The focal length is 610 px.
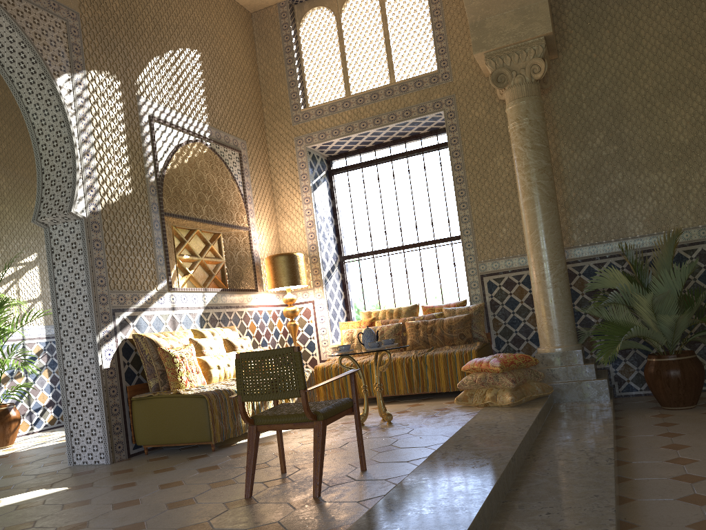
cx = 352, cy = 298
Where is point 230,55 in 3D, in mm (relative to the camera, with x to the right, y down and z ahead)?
(-2323, -4619, 11587)

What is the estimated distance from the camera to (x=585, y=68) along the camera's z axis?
10084 millimetres

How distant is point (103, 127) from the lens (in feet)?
27.1

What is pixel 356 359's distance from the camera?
34.8 ft

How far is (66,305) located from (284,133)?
19.9 ft

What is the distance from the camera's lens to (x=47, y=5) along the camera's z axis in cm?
766

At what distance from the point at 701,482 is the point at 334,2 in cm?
1072

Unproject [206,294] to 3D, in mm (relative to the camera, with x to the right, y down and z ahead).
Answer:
(-2368, -78, 9868)

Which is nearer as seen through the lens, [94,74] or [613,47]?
[94,74]

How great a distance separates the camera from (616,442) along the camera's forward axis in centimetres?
694

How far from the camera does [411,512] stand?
415 cm

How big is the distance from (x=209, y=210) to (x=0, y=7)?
161 inches

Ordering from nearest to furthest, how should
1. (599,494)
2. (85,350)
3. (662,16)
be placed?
(599,494), (85,350), (662,16)

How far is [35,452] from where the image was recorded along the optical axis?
957 centimetres

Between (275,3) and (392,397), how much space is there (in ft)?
26.8

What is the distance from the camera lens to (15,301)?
11.4m

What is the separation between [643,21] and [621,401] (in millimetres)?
6050

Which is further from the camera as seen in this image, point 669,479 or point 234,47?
point 234,47

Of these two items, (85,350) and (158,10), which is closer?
(85,350)

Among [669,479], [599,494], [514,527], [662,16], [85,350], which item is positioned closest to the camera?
[514,527]

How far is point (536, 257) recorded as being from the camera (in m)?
9.53

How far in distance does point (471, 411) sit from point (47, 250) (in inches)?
233

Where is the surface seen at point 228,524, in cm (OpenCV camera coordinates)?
(-90, 162, 441)
